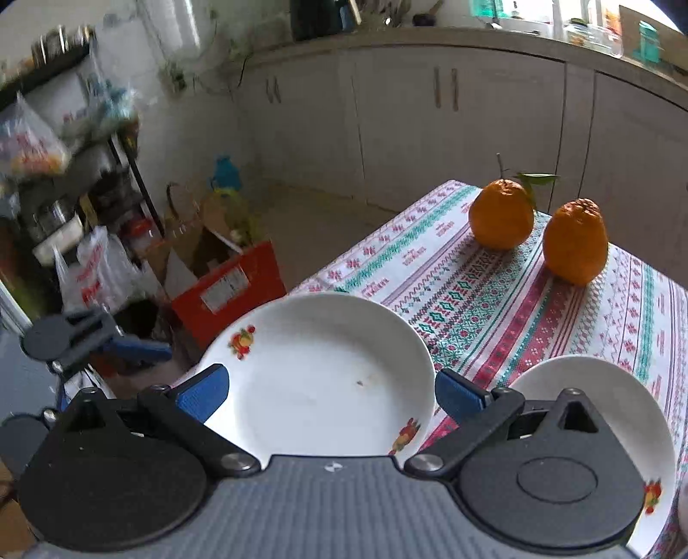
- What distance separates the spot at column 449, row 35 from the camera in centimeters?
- 64.3cm from the camera.
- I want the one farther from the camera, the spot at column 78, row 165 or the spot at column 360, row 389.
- That's the spot at column 78, row 165.
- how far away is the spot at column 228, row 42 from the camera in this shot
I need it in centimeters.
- Around 123.6cm.
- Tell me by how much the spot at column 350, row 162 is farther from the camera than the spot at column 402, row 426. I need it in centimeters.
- 106.9cm farther.
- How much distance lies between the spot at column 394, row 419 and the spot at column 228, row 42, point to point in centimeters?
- They're about 185.8cm apart.
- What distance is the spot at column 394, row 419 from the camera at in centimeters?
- I'd estimate 21.2cm.
